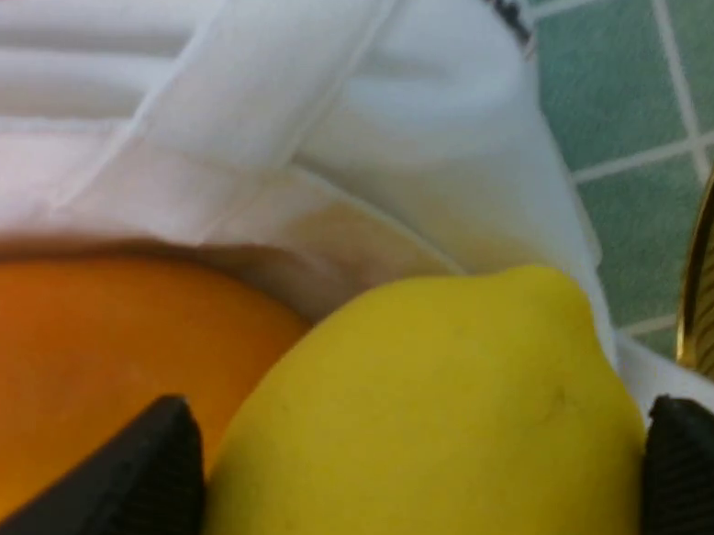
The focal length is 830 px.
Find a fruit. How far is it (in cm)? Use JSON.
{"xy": [433, 452], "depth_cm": 10.2}
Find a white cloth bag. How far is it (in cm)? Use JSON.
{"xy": [221, 85], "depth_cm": 11.6}
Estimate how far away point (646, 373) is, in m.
0.157
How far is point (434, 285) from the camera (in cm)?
12.2
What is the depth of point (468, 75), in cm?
12.3
